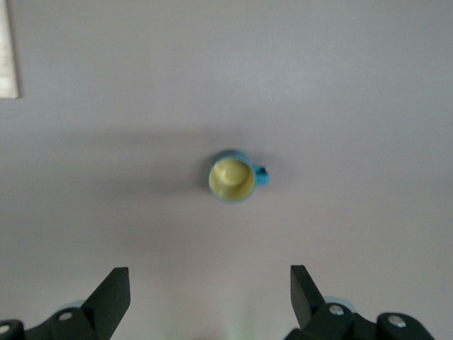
Along where the gripper points, the separation between its tips and the cup is 0.395 m.
Aligning the TCP with the cup requires a shift to the right.
